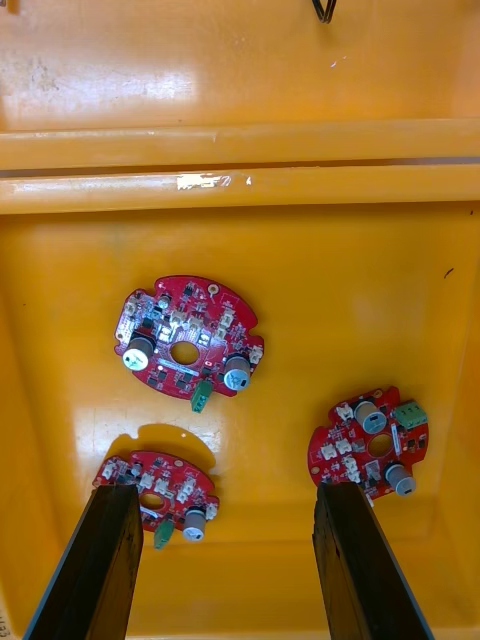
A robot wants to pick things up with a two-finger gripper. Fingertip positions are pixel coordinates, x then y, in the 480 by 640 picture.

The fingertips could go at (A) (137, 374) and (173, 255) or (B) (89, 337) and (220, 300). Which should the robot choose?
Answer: A

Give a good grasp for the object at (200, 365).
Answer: [[232, 270], [235, 401]]

